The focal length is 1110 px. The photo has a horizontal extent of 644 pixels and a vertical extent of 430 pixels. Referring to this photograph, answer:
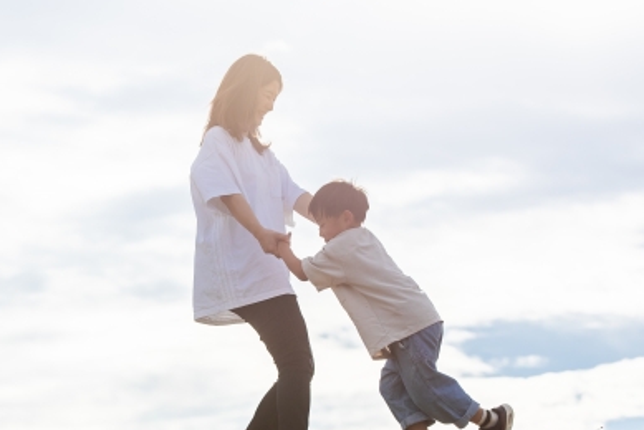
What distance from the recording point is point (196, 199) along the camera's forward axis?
10.6 m

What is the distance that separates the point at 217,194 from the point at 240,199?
0.22 meters

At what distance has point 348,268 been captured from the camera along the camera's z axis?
1022cm

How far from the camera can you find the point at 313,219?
10807mm

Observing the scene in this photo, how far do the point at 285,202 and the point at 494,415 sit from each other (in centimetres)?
292

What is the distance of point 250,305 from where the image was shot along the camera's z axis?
1024cm

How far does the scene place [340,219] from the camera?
1038 cm

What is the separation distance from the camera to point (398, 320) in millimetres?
10347

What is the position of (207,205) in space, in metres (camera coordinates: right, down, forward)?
(-1.07, -0.09, 10.37)

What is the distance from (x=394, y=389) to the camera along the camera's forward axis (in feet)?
35.1

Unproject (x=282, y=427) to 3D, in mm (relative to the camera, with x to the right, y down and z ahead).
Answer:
(-368, 1972, 10256)

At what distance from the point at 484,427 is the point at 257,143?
3497mm

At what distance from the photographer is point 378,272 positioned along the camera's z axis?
1030 centimetres

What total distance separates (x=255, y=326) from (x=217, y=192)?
4.30 feet

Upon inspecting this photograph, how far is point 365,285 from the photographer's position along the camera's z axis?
407 inches

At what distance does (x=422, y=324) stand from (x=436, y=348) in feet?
1.05

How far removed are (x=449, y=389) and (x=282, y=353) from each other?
161 cm

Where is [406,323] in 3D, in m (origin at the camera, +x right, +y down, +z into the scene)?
(0.78, 1.00, 10.34)
